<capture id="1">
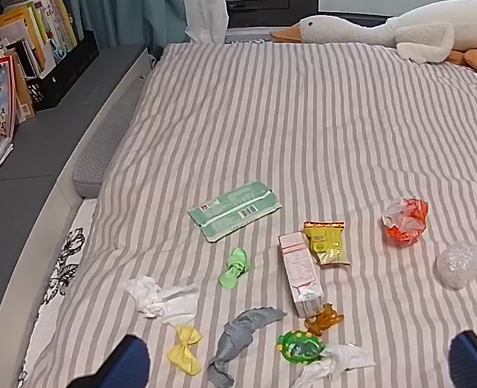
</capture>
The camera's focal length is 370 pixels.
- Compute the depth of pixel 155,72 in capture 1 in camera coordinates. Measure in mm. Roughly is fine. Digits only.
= 971
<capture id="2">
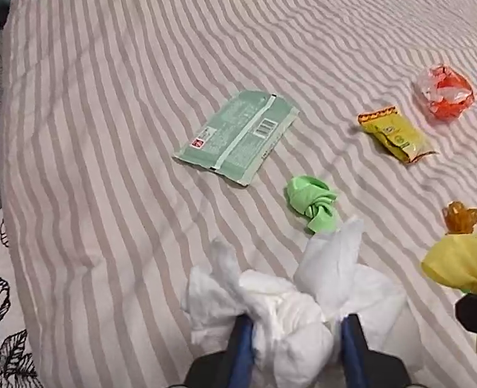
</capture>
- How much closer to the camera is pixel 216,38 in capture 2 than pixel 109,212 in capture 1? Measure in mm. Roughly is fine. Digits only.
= 116
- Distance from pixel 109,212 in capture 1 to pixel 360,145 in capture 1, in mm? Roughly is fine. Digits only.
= 527
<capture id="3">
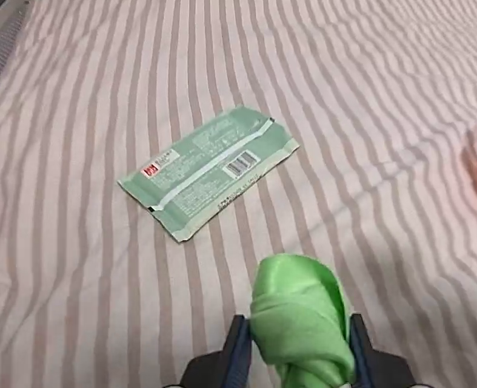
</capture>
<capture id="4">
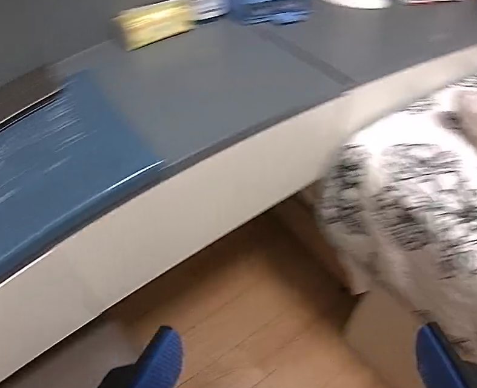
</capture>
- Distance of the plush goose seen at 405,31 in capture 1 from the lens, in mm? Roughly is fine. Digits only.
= 1000
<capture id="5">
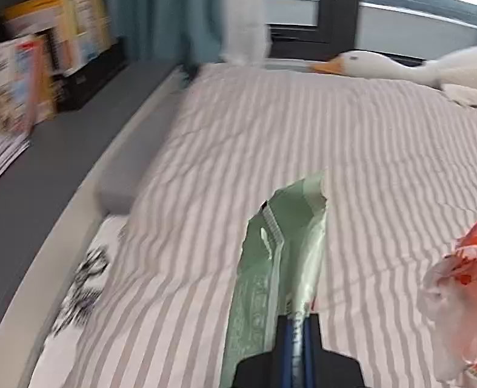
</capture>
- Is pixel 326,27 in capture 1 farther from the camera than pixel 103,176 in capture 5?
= Yes.
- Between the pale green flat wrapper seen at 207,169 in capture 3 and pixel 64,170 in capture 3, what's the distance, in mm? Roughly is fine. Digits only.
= 132
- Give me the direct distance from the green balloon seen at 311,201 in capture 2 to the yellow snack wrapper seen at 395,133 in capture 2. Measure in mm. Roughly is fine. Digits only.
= 142
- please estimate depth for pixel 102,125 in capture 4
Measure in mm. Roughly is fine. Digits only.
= 476
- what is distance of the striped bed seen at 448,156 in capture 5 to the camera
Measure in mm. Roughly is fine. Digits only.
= 751
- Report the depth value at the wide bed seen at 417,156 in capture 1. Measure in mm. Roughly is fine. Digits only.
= 731
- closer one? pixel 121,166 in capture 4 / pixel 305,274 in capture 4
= pixel 121,166 in capture 4
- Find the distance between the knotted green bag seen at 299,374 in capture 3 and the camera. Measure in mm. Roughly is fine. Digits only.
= 96
